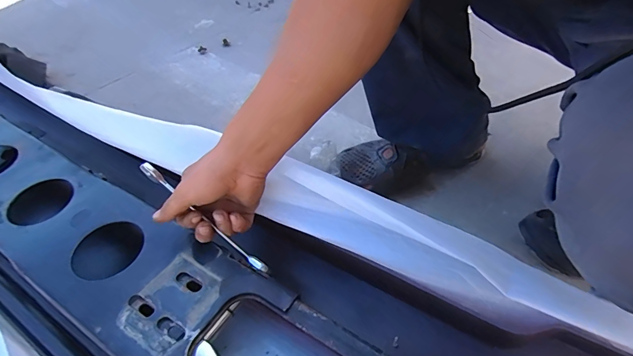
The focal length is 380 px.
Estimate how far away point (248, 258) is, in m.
0.414
